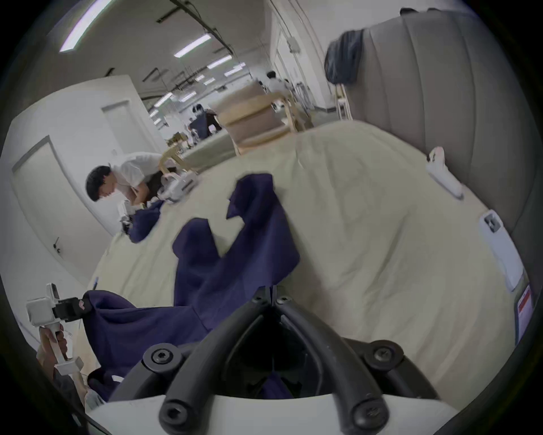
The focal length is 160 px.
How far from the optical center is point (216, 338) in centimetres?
6.0

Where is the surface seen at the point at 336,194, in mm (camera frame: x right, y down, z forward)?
(130, -48, 307)

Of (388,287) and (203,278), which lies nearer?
(388,287)

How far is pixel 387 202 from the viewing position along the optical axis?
243 mm

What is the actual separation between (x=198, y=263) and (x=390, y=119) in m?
0.655

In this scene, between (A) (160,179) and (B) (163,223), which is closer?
(B) (163,223)

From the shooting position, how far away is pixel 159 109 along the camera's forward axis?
17.692 feet

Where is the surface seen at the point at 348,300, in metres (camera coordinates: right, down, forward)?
(0.095, 0.103, 0.169)

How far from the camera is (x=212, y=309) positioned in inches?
8.40

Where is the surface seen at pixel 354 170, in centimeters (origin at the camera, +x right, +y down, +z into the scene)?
(19.7, -11.4, 33.9)

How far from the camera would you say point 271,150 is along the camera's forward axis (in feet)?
2.140

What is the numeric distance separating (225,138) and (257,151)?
3.882ft

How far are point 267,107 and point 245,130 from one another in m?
0.254

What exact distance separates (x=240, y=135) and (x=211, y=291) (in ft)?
3.795

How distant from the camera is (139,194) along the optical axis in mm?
935

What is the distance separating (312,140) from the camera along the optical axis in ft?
1.853

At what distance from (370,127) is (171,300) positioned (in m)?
0.827

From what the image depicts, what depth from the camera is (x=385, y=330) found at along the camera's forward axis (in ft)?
0.403

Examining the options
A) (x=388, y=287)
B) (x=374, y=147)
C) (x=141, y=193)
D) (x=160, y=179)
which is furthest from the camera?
(x=160, y=179)

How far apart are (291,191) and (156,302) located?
0.411 metres

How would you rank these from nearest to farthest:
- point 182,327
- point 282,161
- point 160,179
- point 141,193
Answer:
point 182,327 → point 282,161 → point 141,193 → point 160,179

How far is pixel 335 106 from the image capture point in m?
2.588

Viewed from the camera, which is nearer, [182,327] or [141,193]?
[182,327]
